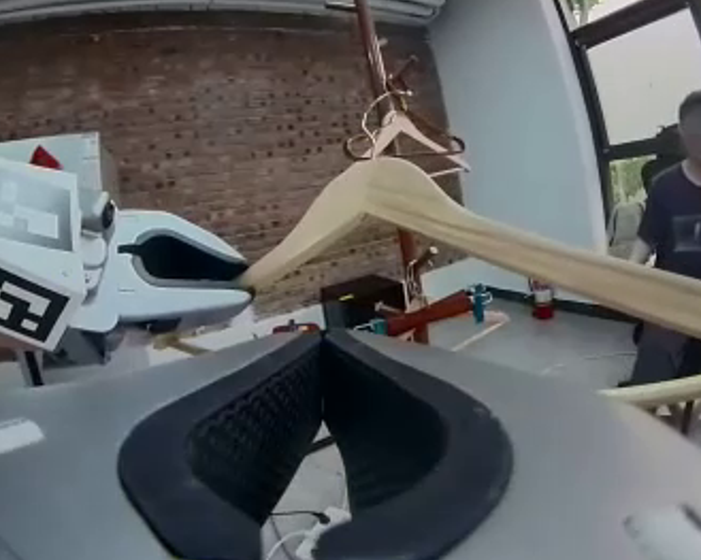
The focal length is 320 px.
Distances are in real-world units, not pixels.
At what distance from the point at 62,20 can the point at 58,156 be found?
1274mm

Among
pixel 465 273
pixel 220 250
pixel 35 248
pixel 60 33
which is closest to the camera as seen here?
pixel 35 248

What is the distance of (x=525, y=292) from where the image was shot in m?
2.48

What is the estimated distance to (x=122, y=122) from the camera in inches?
59.08

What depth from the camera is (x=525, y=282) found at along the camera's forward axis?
8.013 feet

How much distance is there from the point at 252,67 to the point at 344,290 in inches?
64.77

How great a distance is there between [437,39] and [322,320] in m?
2.59

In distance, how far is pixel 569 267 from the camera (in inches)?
5.27

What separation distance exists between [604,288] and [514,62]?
2531mm

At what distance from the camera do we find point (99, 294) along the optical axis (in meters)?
0.17

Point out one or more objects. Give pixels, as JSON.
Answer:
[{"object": "hanger", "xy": [576, 273]}]

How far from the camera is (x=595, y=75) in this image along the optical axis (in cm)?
161.8

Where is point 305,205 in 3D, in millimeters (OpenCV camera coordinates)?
(-303, -496, 2130)

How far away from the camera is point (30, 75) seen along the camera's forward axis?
115.3 centimetres

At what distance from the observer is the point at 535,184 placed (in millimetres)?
2111

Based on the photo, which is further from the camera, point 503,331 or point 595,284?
point 503,331

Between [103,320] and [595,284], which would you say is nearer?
[595,284]

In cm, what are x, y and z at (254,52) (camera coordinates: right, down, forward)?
(-65.9, -151.8, 174.5)
